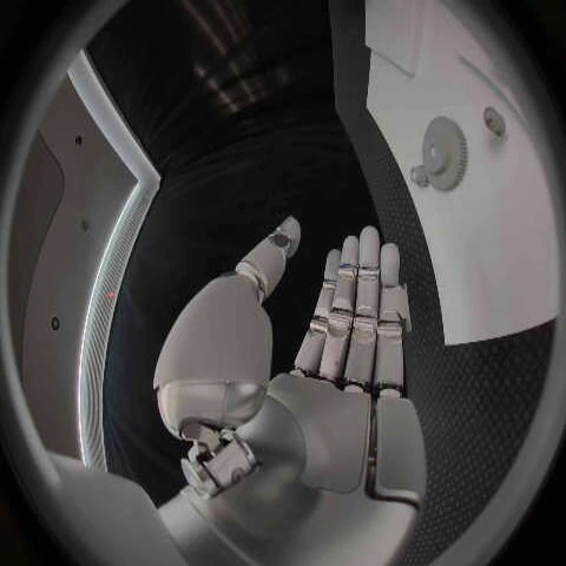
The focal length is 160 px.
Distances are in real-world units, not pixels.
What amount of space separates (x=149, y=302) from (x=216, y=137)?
1.10 metres

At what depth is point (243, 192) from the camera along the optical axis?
83.6 centimetres

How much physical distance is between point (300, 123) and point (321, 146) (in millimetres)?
265

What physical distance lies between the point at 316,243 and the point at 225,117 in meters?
1.08

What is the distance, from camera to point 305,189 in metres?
0.75

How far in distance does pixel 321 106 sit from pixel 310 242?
90.6 cm

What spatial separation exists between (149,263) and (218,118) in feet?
3.33

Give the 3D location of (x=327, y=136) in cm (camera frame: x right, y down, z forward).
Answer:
(25.3, -71.6, 80.9)

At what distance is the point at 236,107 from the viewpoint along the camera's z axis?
87.7cm

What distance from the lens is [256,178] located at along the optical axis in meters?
0.84

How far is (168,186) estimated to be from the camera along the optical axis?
1076 mm

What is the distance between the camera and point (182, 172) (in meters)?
1.06

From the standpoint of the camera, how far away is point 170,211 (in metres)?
0.98

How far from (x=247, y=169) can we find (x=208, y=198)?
0.29 m

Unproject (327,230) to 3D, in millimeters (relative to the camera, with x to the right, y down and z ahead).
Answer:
(182, -182, 677)

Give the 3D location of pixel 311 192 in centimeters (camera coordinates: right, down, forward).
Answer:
(12.9, -35.4, 73.9)

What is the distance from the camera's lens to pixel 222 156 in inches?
38.19

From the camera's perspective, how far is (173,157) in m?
1.08
